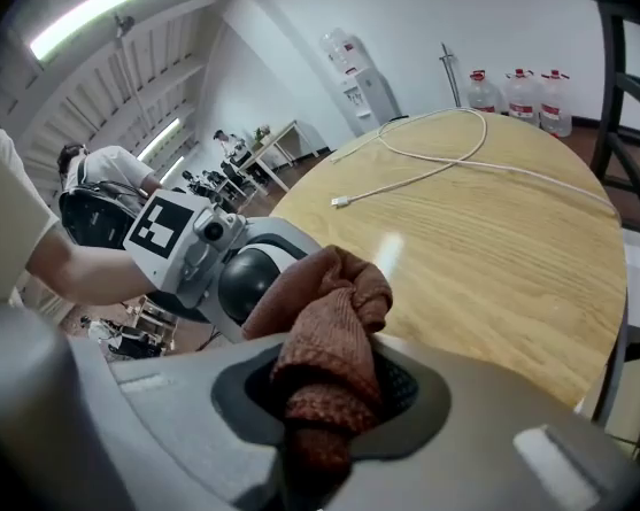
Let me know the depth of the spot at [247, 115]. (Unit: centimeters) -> 234.9 cm.
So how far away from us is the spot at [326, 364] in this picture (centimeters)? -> 6.4 cm.
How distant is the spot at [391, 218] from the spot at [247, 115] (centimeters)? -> 345.2 cm.
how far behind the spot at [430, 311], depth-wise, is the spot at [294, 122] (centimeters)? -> 197.4 cm.
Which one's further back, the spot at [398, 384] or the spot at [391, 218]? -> The spot at [391, 218].
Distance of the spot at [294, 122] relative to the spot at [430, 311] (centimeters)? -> 282.3 cm.
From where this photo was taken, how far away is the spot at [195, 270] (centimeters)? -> 14.3 cm.
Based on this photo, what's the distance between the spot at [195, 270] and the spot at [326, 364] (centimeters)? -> 14.3 cm.
